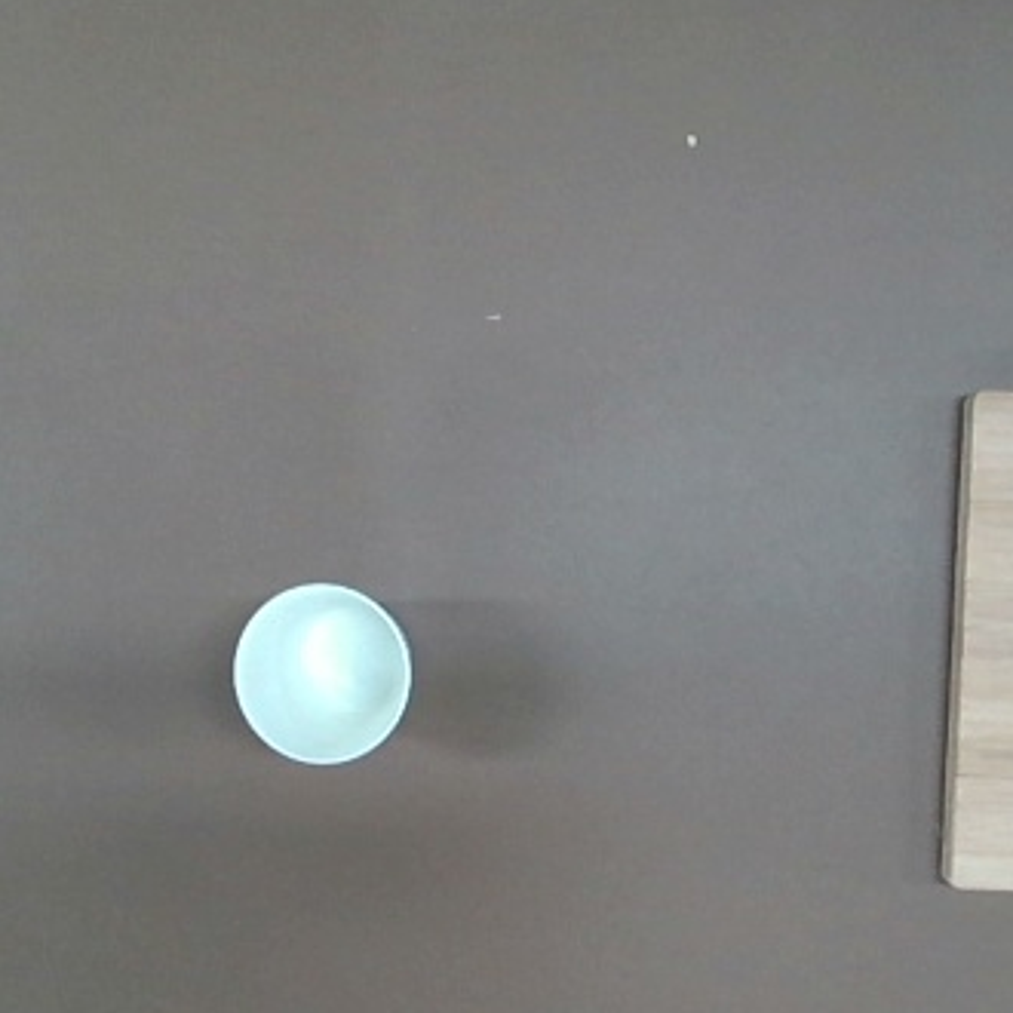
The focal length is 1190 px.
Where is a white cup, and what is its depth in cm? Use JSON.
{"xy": [320, 658], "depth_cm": 58.4}
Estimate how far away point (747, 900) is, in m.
0.587
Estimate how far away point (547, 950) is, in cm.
59.2
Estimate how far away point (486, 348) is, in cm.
57.8
